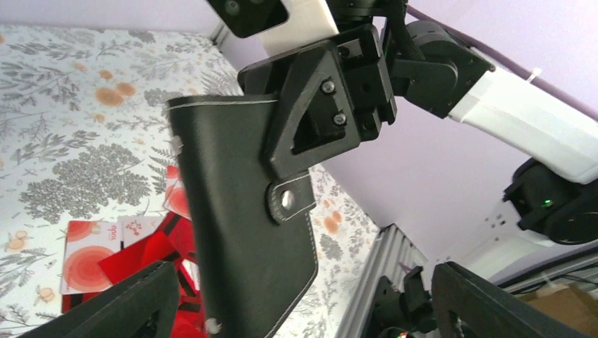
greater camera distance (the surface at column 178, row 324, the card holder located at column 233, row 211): The surface at column 178, row 324
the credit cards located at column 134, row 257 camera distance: 14.7 inches
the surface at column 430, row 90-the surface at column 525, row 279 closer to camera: The surface at column 430, row 90
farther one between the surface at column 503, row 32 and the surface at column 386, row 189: The surface at column 386, row 189
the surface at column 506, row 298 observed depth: 2.6 inches
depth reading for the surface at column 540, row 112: 10.8 inches
